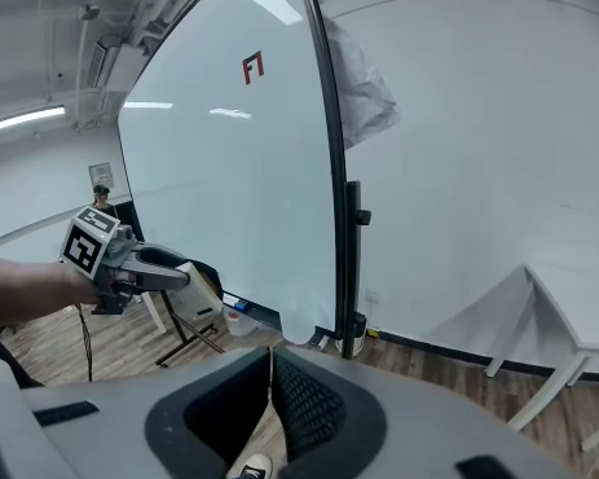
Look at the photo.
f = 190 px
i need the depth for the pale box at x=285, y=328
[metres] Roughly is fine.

0.40 metres

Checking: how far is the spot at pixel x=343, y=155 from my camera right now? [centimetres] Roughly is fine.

30 centimetres

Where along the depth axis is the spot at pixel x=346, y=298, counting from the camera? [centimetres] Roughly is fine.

36 centimetres

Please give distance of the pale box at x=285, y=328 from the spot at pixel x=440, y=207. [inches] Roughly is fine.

41 inches

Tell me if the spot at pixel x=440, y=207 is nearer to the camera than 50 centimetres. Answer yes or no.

no

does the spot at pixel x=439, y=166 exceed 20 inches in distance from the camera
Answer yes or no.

yes

